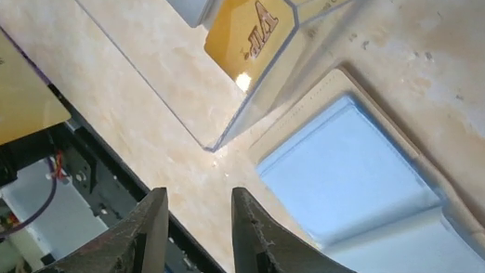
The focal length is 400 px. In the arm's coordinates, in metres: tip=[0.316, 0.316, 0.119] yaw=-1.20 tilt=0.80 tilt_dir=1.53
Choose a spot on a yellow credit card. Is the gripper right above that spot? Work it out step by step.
Yellow credit card: pixel (252, 27)
Where the gripper would land: (328, 105)
Gap right in the picture ≈ -0.044 m
Gap up in the picture ≈ 0.033 m
Picture right, in the arm's axes = (cos(yaw), sin(yaw)) = (cos(-1.20), sin(-1.20)) = (0.362, -0.932)
Picture up, in the arm's axes = (-sin(yaw), cos(yaw)) = (0.932, 0.362)
Move = gap right × picture right + gap up × picture up = -0.044 × (0.362, -0.932) + 0.033 × (0.932, 0.362) = (0.015, 0.053) m
Target = tip + move = (0.316, 0.316) + (0.015, 0.053) = (0.331, 0.369) m
Distance to move = √(0.015² + 0.053²) = 0.055 m
Lined up (within 0.02 m)? 0.055 ≥ 0.02, so no
